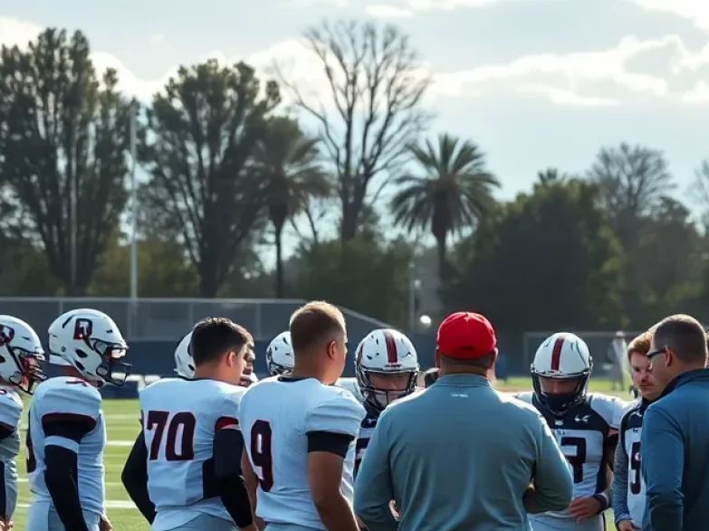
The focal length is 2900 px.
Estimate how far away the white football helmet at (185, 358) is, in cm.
1435.2
